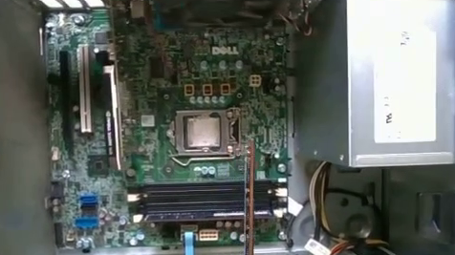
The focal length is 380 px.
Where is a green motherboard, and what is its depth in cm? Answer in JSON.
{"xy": [203, 91], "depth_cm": 38.3}
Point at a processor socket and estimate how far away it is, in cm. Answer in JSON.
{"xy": [207, 132], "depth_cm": 38.7}
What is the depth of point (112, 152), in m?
0.320
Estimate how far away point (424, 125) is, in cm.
25.6
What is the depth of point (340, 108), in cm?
26.8
